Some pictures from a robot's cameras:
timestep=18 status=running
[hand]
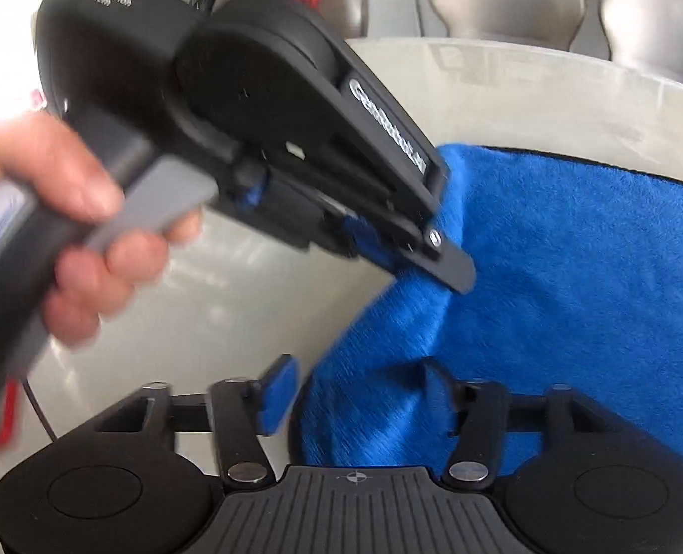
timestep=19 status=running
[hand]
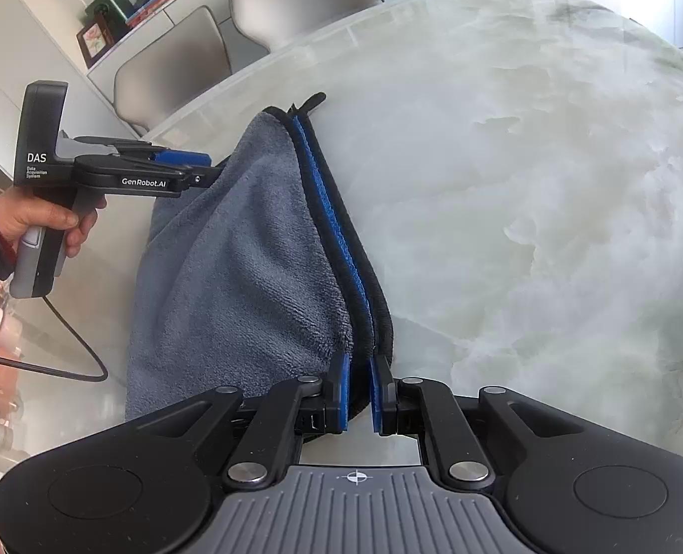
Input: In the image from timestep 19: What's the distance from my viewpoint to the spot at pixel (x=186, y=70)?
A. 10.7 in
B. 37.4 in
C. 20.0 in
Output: B
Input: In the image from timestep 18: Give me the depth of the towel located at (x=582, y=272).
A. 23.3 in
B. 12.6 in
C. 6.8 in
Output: C
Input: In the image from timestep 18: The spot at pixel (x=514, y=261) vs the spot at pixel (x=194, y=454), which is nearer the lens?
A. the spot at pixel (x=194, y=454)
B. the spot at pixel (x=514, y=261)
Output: A
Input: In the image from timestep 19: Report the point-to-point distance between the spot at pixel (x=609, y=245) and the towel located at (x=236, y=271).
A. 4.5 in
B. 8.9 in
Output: B
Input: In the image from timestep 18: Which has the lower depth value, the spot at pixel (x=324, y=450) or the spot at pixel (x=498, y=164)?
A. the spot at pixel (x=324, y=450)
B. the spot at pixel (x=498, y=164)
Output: A
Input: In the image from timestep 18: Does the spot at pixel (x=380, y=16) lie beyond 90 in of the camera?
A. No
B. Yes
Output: A
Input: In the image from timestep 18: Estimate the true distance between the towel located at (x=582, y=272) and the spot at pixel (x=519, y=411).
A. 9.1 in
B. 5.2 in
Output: B
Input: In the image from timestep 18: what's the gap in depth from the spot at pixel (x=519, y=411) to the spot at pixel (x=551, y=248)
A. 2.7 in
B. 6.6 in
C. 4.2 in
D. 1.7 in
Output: C
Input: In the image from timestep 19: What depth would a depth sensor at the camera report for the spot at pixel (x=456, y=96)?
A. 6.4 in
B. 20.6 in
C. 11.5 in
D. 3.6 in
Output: C
